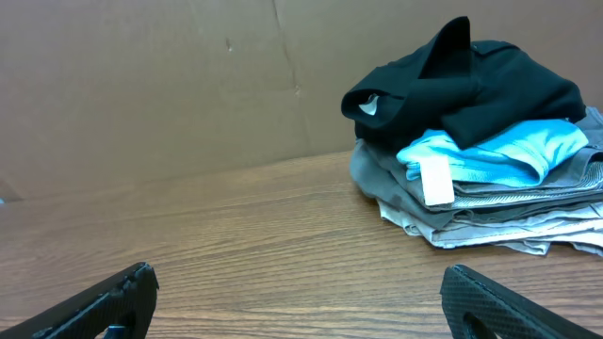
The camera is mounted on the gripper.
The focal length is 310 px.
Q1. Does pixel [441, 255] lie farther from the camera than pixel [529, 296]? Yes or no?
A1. yes

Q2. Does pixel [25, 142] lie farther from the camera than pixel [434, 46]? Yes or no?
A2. yes

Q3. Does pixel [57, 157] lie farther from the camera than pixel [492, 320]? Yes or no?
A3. yes

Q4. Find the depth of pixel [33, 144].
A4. 0.723 meters

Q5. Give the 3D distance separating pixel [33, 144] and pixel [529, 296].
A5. 0.968 meters

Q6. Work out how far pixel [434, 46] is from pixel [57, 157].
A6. 0.843 meters

